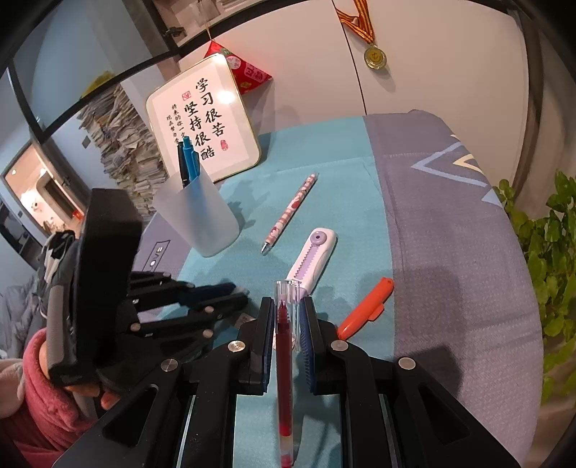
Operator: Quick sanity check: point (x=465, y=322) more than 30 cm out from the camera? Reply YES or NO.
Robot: NO
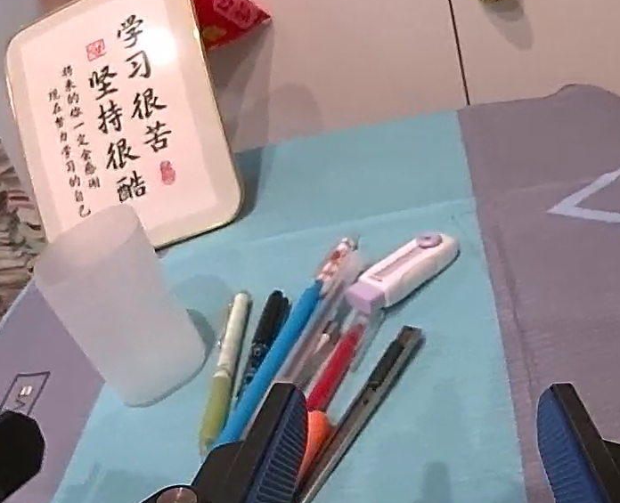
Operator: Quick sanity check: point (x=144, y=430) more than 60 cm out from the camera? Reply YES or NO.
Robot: NO
